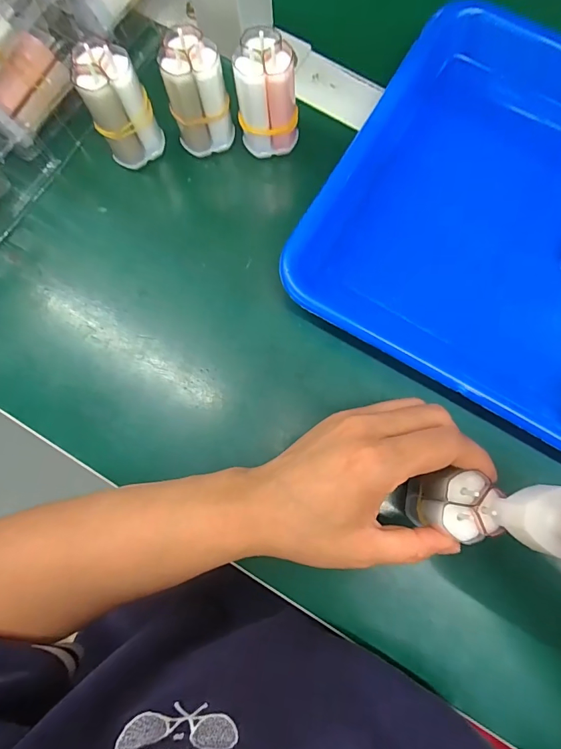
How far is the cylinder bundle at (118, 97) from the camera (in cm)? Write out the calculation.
Edge pixels: (83, 42), (144, 166)
Real size ≈ 8.9 cm
Apparent size = √((144 − 83)² + (166 − 42)²) = 138 px
Focal length ≈ 420 px
Distance from the camera = focal length × real size ÷ apparent size = 420 × 8.9 ÷ 138 = 27.1 cm
